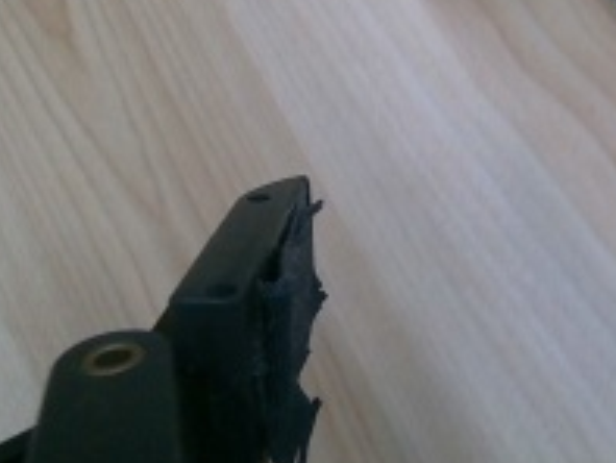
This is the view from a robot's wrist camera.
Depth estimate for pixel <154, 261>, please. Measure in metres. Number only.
0.167
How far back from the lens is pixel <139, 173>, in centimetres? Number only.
17.2
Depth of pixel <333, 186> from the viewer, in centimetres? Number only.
17.5
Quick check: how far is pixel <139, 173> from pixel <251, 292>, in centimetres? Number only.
10.5
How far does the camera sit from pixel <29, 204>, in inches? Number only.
6.6
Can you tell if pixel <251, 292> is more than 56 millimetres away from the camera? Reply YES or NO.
YES.
